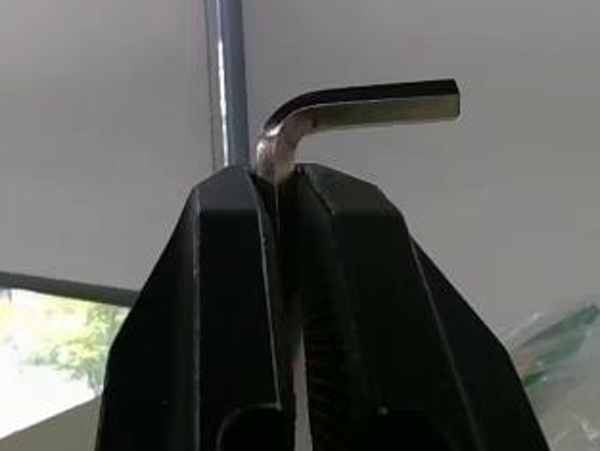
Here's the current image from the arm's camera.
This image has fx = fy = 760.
please estimate depth for the spot at [223, 185]
Measure in meters. around 0.089 meters
Is the spot at [110, 18] or the spot at [474, 434] the nearer one? the spot at [474, 434]
Estimate, in the real 3D scene, the distance from the spot at [290, 135] to the spot at [280, 71]. Measure in meters. around 0.684 meters
